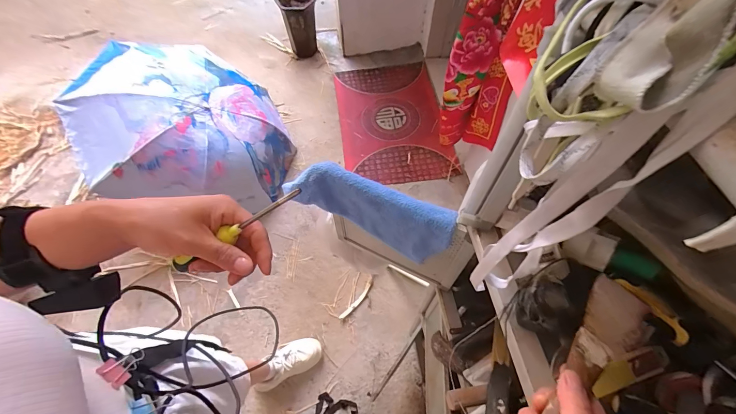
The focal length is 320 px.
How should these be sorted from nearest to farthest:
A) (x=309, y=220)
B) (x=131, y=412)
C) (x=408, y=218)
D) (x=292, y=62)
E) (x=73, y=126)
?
(x=131, y=412)
(x=408, y=218)
(x=73, y=126)
(x=309, y=220)
(x=292, y=62)

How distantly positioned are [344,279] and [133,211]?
1.139 meters

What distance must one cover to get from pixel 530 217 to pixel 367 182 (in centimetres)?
26.9

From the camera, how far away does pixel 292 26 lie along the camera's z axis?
176.8 centimetres

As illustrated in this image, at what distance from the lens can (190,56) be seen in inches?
50.62

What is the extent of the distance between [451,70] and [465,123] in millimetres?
265

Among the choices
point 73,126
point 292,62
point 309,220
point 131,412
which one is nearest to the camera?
point 131,412

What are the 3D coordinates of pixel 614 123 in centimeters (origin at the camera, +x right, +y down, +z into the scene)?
(12.5, -4.3, 16.2)

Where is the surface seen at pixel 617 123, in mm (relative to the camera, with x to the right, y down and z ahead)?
(127, -42, 161)

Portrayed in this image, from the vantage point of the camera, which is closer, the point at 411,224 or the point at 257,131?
the point at 411,224

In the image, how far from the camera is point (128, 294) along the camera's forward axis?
1.287 m

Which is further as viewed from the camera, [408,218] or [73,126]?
[73,126]

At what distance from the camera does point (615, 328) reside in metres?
0.303

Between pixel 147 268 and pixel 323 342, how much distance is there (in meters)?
0.834

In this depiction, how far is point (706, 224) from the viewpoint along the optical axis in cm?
31.9

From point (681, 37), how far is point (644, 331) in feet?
1.111

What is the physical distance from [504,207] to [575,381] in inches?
7.24

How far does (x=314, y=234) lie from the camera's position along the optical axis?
145.2 cm

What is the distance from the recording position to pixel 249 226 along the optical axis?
281 mm

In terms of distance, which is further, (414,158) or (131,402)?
(414,158)

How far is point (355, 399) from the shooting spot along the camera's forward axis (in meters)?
1.151

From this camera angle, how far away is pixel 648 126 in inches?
5.98

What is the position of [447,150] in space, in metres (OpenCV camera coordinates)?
(0.407, -0.288, 1.629)
